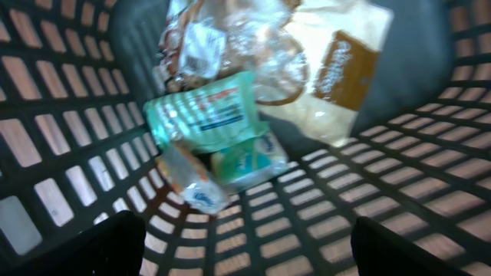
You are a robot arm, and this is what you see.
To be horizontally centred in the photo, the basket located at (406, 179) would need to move left.
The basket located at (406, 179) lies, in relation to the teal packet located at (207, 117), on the right side of it in the image.
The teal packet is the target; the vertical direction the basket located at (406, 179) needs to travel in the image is up.
